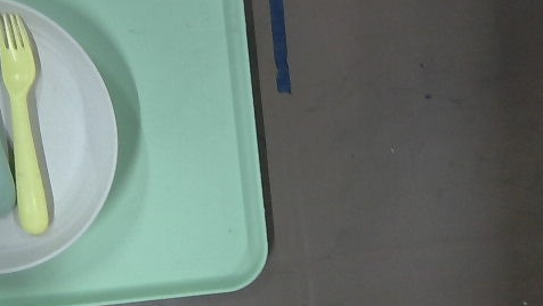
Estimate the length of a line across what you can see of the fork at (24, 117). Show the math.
Real span ≈ 16.2 cm
Opposite edges: (12, 14), (38, 233)
Span in pixels = √((38 − 12)² + (233 − 14)²) = 221 px
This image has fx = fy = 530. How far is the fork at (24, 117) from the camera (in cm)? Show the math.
Distance from the camera = focal length × real span ÷ span in pixels = 530 × 16.2 ÷ 221 = 38.9 cm
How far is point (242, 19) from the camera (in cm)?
39.1
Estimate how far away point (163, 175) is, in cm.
41.0
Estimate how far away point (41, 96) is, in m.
0.40
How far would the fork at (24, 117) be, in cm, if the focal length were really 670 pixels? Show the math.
Distance from the camera = focal length × real span ÷ span in pixels = 670 × 16.2 ÷ 221 = 49.1 cm
